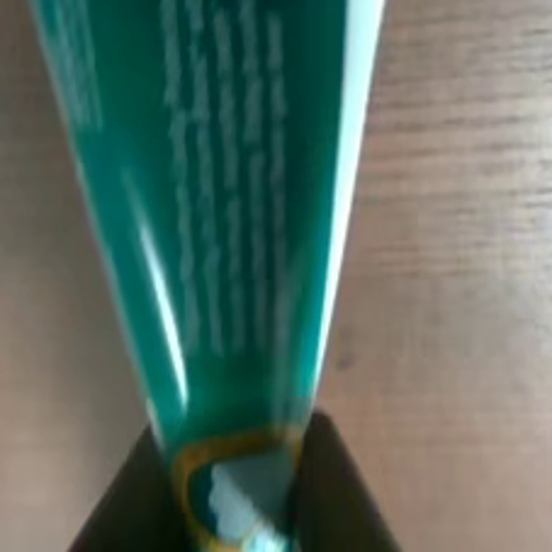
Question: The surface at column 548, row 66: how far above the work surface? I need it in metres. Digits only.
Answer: 0.000

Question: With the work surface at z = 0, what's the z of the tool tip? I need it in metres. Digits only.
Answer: 0.019

